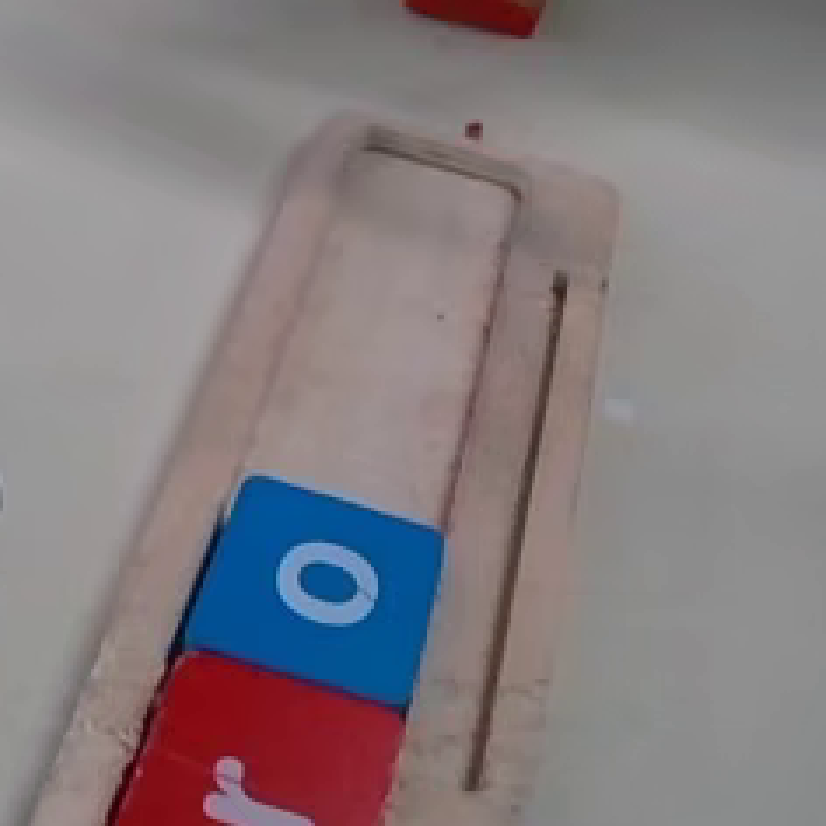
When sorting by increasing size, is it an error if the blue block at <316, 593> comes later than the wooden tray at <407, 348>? Yes
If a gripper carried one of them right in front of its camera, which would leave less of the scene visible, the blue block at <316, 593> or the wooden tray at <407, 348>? The wooden tray
